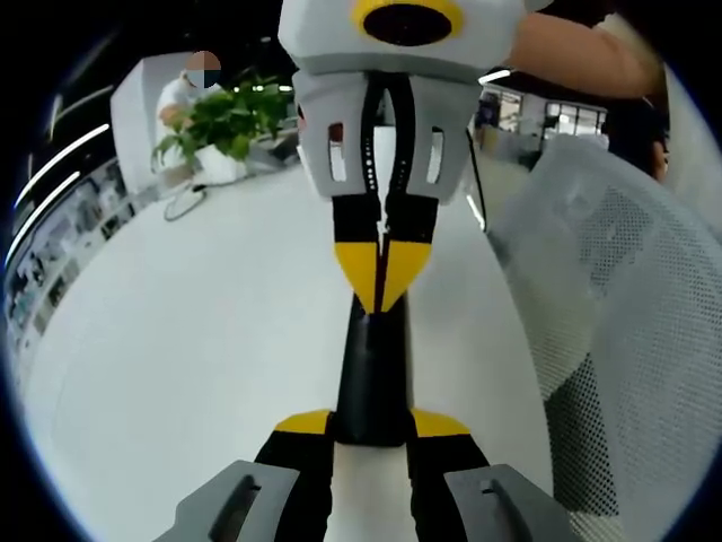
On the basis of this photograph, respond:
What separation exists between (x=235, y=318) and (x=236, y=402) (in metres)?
0.076

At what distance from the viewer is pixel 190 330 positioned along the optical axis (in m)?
0.168

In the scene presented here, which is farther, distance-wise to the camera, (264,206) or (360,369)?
(264,206)

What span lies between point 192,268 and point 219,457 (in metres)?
0.233

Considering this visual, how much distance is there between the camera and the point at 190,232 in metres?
0.319

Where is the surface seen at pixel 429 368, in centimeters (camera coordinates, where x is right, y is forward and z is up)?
(3.5, 14.0, -4.9)

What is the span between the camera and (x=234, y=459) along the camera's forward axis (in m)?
0.098

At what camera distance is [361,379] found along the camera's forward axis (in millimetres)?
129

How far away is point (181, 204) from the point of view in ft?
1.502

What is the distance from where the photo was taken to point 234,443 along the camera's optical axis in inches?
4.14

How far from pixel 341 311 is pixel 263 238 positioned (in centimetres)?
16.1

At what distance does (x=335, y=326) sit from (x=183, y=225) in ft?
1.367

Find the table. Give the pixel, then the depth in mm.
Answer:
(169, 339), 160 mm

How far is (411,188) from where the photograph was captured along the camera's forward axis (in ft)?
0.342

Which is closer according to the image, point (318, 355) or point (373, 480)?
point (373, 480)

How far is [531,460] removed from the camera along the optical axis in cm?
8.7

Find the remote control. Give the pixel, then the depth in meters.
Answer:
[369,373], 0.131 meters

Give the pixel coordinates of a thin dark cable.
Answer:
[169, 217]

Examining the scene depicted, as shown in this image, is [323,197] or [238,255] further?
[238,255]

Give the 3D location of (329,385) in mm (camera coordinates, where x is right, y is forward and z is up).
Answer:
(-26, 136, -59)

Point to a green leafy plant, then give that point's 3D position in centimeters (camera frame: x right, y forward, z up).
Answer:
(226, 119), at (-34.0, 37.1, 39.2)
